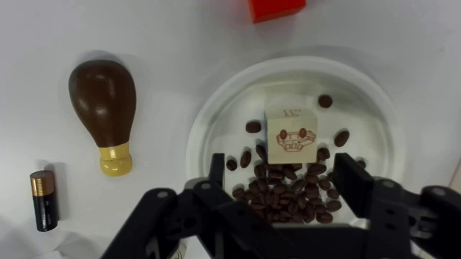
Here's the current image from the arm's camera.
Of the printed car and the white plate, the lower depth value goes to the printed car.
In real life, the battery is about 50 mm long.
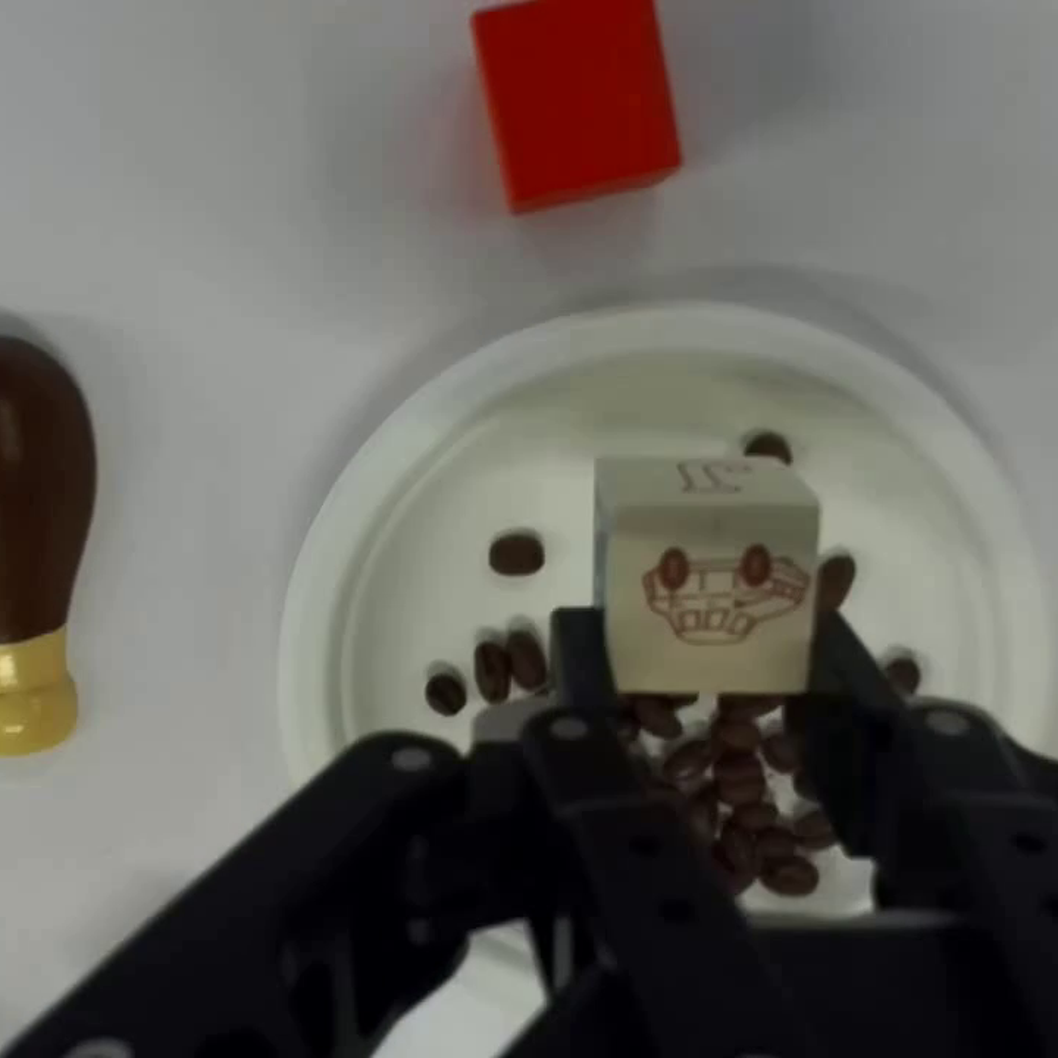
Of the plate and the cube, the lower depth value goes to the cube.
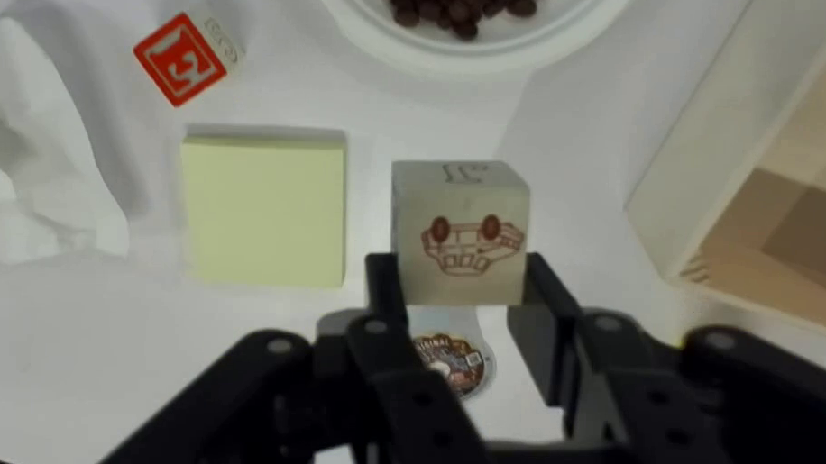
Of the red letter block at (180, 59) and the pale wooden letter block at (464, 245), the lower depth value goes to the pale wooden letter block.
